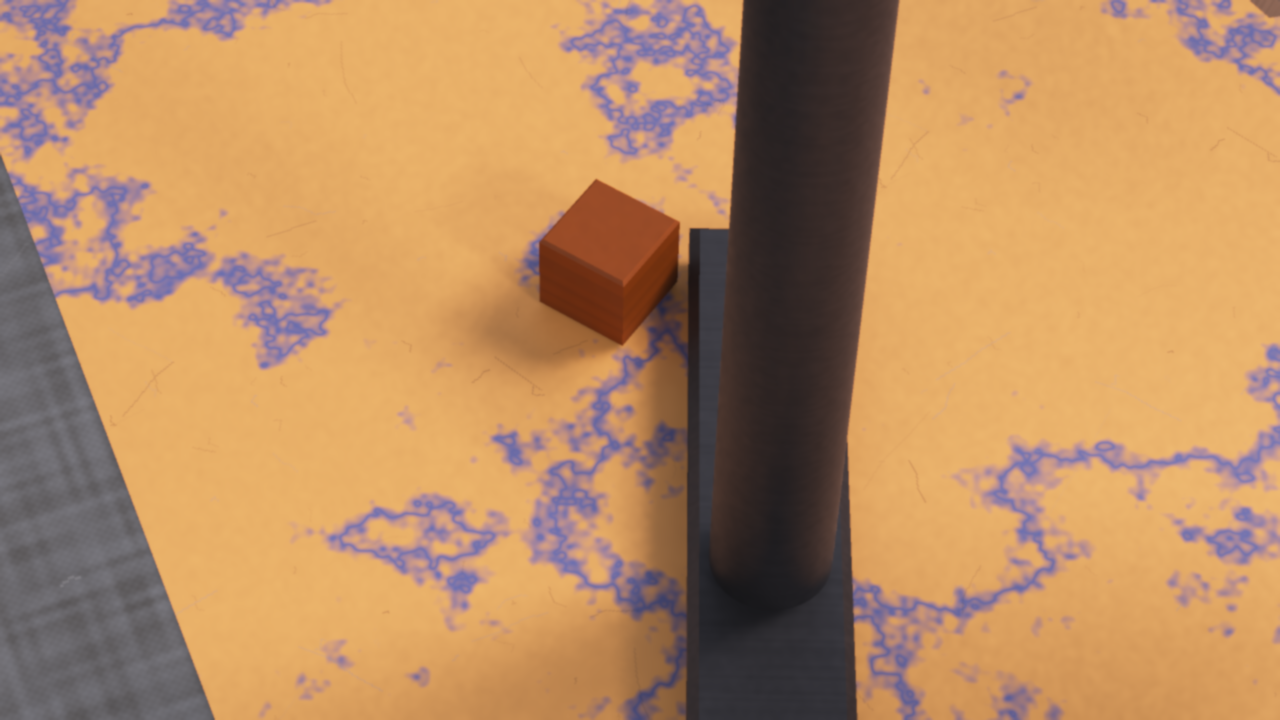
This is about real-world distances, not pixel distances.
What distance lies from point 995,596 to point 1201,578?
3.9 cm

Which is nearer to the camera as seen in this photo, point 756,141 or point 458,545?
point 756,141

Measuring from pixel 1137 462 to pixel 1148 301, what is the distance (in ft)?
0.13

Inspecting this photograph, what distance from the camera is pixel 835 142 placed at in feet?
1.47

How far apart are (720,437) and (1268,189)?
0.542ft

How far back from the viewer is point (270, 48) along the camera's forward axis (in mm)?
645

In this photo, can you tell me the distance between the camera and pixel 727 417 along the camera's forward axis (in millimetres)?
510

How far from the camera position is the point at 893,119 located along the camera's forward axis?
0.64 metres

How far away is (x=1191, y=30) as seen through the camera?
653 mm

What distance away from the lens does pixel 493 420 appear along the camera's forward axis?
23.08 inches

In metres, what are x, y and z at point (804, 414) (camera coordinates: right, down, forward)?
(0.027, 0.009, 0.500)

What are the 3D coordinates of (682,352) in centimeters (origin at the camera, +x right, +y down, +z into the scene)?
(0.8, -0.1, 59.7)

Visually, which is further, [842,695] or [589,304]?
[589,304]

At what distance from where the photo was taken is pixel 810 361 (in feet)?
1.60

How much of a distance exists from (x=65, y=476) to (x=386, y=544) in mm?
64

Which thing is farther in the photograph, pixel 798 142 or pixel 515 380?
pixel 515 380

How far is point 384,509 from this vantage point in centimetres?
57.3
